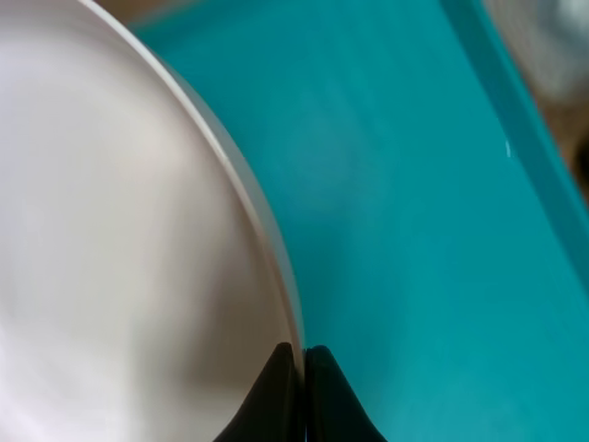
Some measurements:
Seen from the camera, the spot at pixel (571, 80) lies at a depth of 214 mm.
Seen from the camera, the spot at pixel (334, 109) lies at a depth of 220 mm.
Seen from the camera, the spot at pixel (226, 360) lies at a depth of 115 mm.
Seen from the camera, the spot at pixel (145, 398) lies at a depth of 125 mm.
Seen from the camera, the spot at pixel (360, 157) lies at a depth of 220 mm.
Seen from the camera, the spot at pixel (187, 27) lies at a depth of 221 mm.
